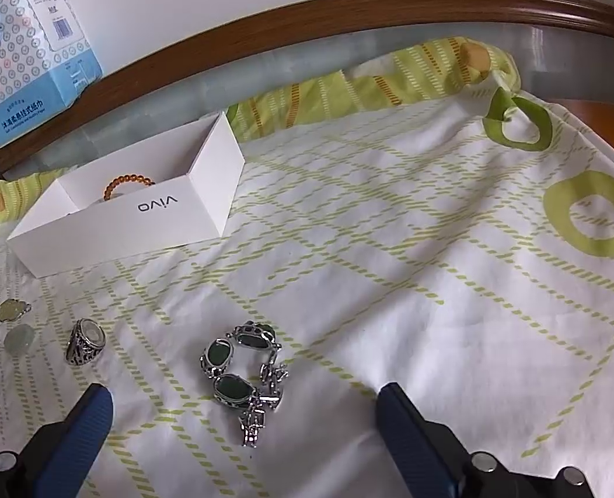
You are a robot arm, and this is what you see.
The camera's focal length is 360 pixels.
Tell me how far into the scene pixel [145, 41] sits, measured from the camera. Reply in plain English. Maybe 32.5 cm.
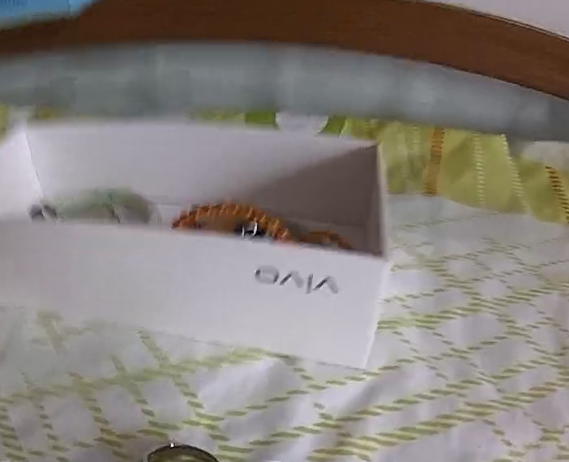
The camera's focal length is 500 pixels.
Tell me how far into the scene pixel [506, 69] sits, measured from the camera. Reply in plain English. Maybe 28.8 cm.
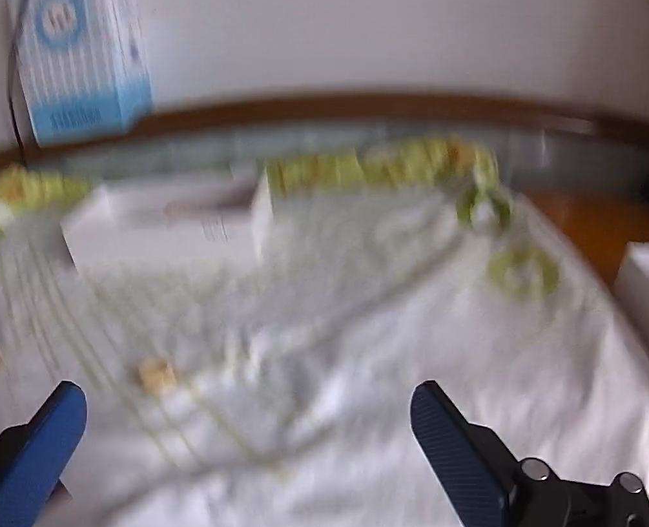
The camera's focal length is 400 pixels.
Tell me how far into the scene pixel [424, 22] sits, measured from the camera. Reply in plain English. Maybe 41.9 cm.
